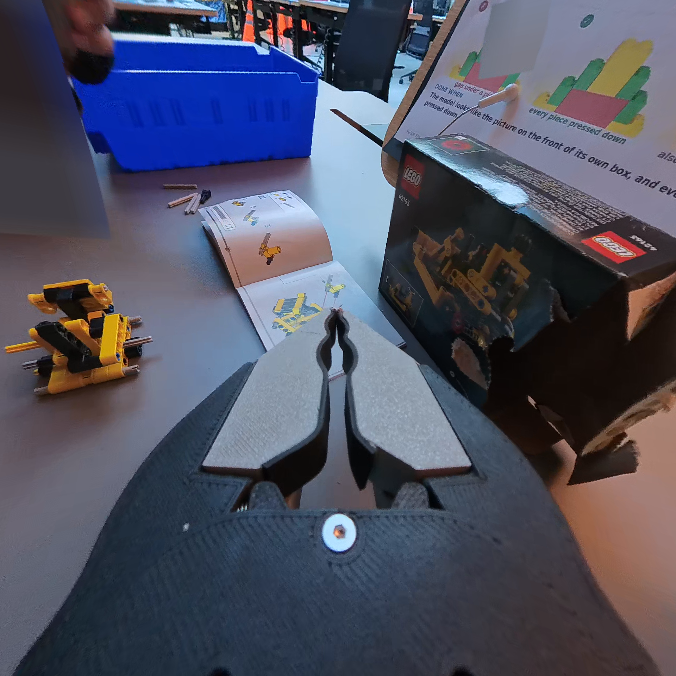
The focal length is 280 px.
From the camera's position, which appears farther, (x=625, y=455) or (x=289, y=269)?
(x=289, y=269)

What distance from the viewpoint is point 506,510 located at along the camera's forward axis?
0.06 m

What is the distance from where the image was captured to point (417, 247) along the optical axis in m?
0.19

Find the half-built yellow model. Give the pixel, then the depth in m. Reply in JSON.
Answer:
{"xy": [82, 335], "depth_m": 0.173}

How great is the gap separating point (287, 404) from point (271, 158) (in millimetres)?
472

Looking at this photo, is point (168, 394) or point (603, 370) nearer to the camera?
point (603, 370)

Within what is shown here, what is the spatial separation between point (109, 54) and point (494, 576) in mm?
358

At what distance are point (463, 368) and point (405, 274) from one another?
95mm

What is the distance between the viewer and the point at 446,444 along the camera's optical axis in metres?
0.07

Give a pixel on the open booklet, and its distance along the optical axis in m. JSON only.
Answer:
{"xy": [289, 263], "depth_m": 0.268}

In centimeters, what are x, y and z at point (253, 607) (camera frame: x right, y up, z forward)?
(-1.2, -3.9, 4.1)

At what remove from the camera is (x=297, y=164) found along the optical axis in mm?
438

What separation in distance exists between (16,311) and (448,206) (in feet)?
1.05

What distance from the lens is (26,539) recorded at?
0.442ft

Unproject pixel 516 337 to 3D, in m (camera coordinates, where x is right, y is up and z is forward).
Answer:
(0.082, 0.000, 0.131)

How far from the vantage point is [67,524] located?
140 mm

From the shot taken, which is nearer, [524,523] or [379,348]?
[524,523]

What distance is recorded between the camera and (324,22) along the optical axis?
2833 mm

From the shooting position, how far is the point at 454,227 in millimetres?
158
